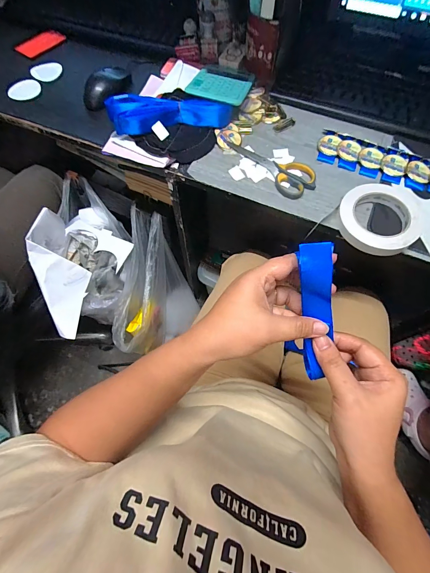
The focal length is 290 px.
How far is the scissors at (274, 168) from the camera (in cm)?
48.4
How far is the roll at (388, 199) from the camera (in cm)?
43.0
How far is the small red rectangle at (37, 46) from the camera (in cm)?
63.3
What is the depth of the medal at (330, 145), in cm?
50.7
